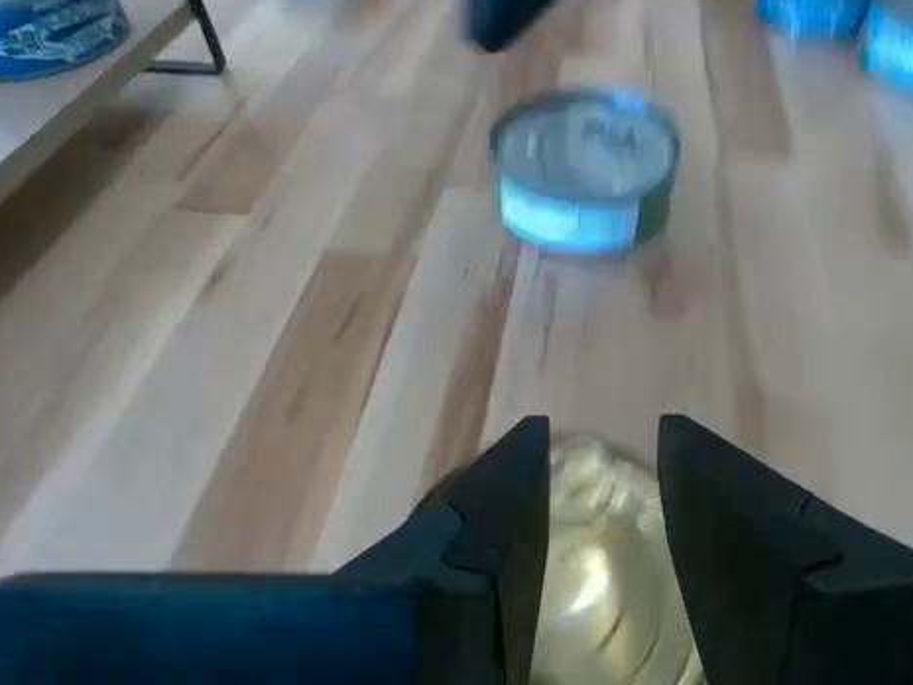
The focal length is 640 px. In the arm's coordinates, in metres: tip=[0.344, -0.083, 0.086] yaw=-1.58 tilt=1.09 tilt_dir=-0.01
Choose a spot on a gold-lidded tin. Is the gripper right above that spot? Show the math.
Gold-lidded tin: pixel (612, 634)
Spot straight below the gripper: (589, 631)
Gap right in the image: about 0.007 m
Gap up in the image: about -0.001 m
Image right, in the arm's axes = (cos(yaw), sin(yaw)) = (cos(-1.58), sin(-1.58)) = (-0.009, -1.000)
Image up, in the arm's axes = (-sin(yaw), cos(yaw)) = (1.000, -0.009)
Move = gap right * image right + gap up * image up = 0.007 * (-0.009, -1.000) + (-0.001) * (1.000, -0.009) = (-0.001, -0.007) m
Goal = tip + move = (0.344, -0.083) + (-0.001, -0.007) = (0.343, -0.090) m
Length of the move = sqrt((-0.001)^2 + (-0.007)^2) = 0.007 m
Lined up (within 0.02 m)? 0.007 < 0.02, so yes
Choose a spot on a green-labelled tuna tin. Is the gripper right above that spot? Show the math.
Green-labelled tuna tin: pixel (585, 144)
Spot straight below the gripper: (589, 631)
Gap right in the image: about 0.003 m
Gap up in the image: about 0.187 m
Image right, in the arm's axes = (cos(yaw), sin(yaw)) = (cos(-1.58), sin(-1.58)) = (-0.009, -1.000)
Image up, in the arm's axes = (-sin(yaw), cos(yaw)) = (1.000, -0.009)
Move = gap right * image right + gap up * image up = 0.003 * (-0.009, -1.000) + 0.187 * (1.000, -0.009) = (0.187, -0.005) m
Goal = tip + move = (0.344, -0.083) + (0.187, -0.005) = (0.531, -0.088) m
Length of the move = sqrt(0.187^2 + (-0.005)^2) = 0.187 m
Lined up (within 0.02 m)? 0.187 >= 0.02, so no
